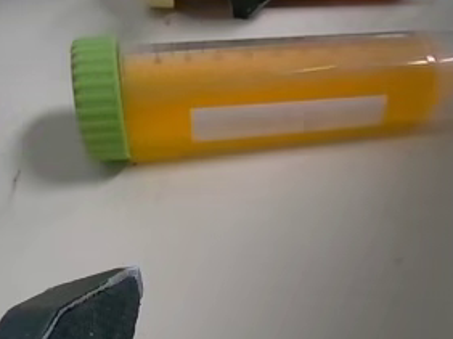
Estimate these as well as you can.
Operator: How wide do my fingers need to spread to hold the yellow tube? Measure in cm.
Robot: 2.9 centimeters
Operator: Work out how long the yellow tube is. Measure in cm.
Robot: 10.5 centimeters
